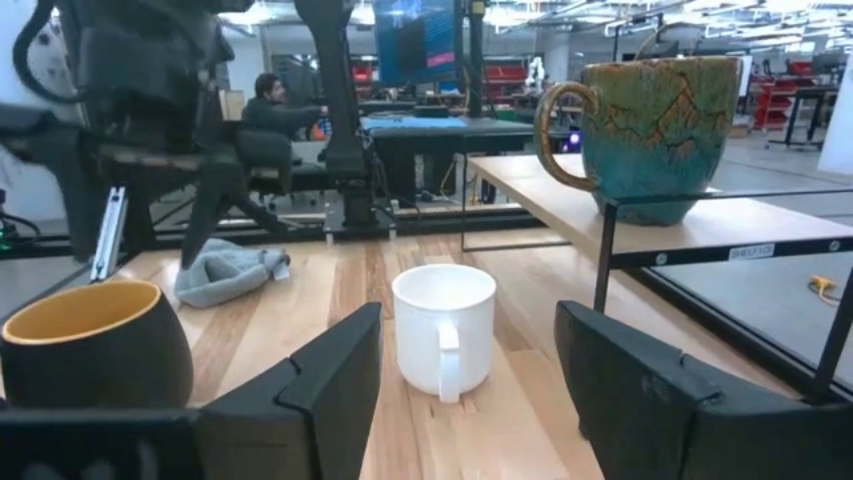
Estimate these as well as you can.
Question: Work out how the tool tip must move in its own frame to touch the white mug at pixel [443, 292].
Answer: Right 0.1 in; down 5.1 in; forward 10.3 in.

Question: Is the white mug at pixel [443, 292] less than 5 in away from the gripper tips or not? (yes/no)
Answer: No.

